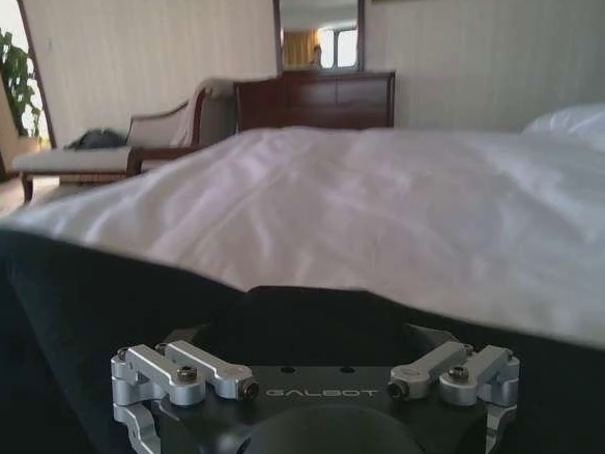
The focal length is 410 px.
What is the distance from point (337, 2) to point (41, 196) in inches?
117.74

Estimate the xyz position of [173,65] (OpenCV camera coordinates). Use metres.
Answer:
(-1.135, -1.418, 3.557)

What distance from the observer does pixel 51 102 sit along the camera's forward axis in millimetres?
3863

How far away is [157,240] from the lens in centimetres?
43.9

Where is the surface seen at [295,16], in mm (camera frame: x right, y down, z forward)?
(-53, -1650, 3203)

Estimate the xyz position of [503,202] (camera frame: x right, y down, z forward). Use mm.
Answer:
(256, -31, 522)

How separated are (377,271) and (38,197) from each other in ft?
12.931

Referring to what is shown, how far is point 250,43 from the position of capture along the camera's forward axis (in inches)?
132.87

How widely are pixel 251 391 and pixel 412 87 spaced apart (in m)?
3.452

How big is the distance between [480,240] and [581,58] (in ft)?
10.990

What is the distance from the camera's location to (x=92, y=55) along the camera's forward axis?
3.658 metres

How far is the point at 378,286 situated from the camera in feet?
1.115

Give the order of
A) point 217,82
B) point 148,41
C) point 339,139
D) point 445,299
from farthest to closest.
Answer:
point 148,41
point 217,82
point 339,139
point 445,299

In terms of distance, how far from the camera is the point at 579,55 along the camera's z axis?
2.972m

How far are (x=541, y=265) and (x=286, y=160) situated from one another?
1.767 feet

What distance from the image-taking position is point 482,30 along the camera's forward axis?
304.2 centimetres

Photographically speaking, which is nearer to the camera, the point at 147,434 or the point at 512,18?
the point at 147,434

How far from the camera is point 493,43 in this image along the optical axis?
3.049 meters

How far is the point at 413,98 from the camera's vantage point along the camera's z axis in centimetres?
327.1

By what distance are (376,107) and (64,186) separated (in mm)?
3044

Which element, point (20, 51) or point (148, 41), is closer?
point (148, 41)

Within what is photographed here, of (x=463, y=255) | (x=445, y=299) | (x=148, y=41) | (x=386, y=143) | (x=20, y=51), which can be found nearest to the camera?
(x=445, y=299)

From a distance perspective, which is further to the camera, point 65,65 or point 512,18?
point 65,65
